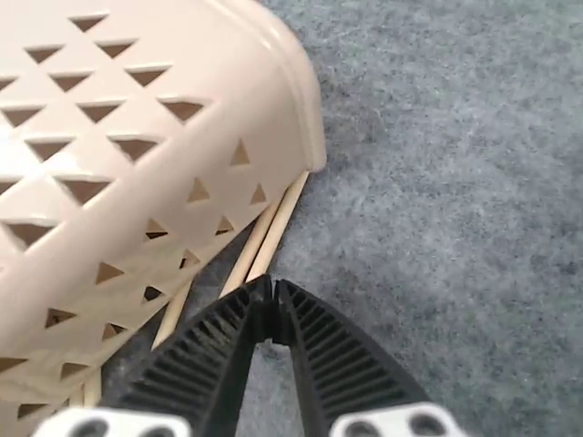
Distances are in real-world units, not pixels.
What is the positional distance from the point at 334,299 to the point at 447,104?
0.323 feet

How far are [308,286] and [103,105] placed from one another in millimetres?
92

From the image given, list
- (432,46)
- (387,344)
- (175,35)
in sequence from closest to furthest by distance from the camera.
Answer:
1. (175,35)
2. (387,344)
3. (432,46)

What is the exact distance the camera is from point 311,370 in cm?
9.0

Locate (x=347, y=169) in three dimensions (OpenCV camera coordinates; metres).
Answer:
(0.020, -0.021, 0.173)

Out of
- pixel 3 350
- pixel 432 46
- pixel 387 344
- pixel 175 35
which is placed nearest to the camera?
pixel 3 350

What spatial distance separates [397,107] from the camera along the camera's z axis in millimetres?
182

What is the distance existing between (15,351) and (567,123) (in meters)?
0.204

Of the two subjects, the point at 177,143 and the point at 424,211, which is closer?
the point at 177,143

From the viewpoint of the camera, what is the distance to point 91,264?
10.5 cm

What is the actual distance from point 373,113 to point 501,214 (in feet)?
0.222

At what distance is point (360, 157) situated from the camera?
0.573 feet

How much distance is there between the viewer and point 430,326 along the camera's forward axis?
14.7 centimetres

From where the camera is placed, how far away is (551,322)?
14.2cm

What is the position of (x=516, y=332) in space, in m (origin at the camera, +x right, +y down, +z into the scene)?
(0.074, 0.039, 0.143)

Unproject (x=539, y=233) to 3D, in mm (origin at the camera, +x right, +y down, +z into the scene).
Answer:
(89, 5, 154)

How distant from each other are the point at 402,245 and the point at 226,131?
0.081 meters

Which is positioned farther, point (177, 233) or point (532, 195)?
point (532, 195)

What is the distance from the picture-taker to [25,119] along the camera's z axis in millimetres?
106

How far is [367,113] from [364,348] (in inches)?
4.60

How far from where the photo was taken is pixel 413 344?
0.146m

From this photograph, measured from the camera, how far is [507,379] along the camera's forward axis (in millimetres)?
138

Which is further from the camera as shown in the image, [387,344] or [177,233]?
[387,344]
